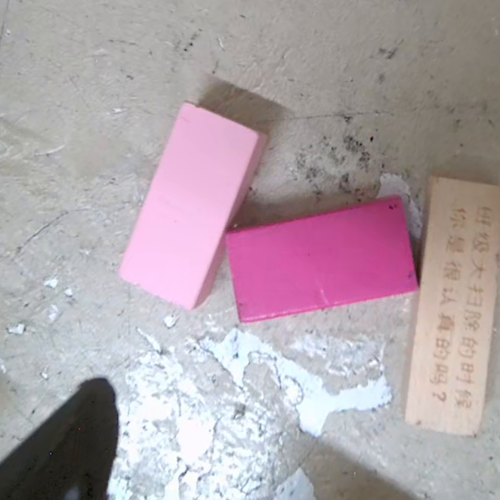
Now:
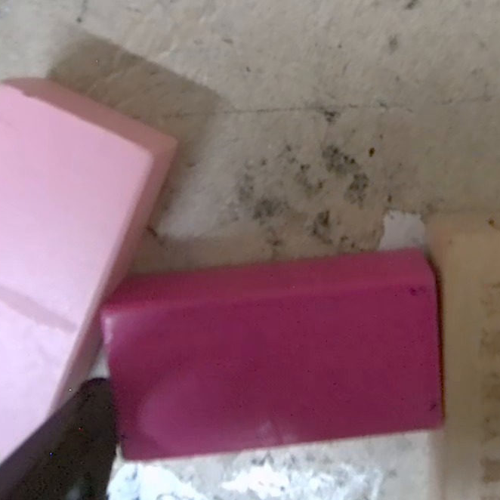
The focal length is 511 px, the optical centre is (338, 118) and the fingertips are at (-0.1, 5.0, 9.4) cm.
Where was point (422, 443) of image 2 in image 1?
[408, 316]
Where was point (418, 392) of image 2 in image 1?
[401, 270]
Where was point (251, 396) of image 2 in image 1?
[307, 275]
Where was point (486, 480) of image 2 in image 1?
[440, 328]
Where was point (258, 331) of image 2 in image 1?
[310, 237]
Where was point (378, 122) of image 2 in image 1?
[374, 122]
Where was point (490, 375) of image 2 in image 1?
[450, 263]
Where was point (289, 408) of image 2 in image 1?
[329, 282]
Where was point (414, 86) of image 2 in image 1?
[394, 101]
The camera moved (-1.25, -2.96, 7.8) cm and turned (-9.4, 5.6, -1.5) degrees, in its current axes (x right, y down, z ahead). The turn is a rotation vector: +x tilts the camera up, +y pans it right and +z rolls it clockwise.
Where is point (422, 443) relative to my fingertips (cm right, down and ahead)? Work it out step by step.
Same point in image 1: (408, 316)
Lens distortion: small
Corrected for the turn = (408, 316) rotated by (9.4, -5.6, 1.5) degrees = (352, 224)
Parallax in y = 224 - 443 = -219 px
Pixels from centre = 224 - 118 = 106 px
Depth = (focal length * move down - pixels from centre * move ahead) / parallax = (511 * (-2.96) - 106 * 7.8) / (-219) = (-1512.56 - 826.8) / (-219) = -2339.36 / (-219) = 10.7 cm
Right of the camera ≈ 1.8 cm
Down from the camera ≈ 6.4 cm
Offset = (right, down, depth) - fingertips = (1.8, 6.4, 10.7) - (-0.1, 5.0, 9.4) = (1.9, 1.4, 1.3) cm
Between the fingers? maybe
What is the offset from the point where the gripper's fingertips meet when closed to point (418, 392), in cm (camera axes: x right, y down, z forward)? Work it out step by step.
Same point in image 1: (401, 270)
Lens distortion: small
Corrected for the turn = (401, 270) rotated by (9.4, -5.6, 1.5) degrees = (347, 182)
Parallax in y = 182 - 392 = -210 px
Pixels from centre = 182 - 118 = 64 px
Depth = (focal length * move down - pixels from centre * move ahead) / parallax = (511 * (-2.96) - 64 * 7.8) / (-210) = (-1512.56 - 499.2) / (-210) = -2011.76 / (-210) = 9.6 cm
Right of the camera ≈ 1.5 cm
Down from the camera ≈ 4.8 cm
Offset = (right, down, depth) - fingertips = (1.5, 4.8, 9.6) - (-0.1, 5.0, 9.4) = (1.6, -0.2, 0.2) cm
Between the fingers? yes
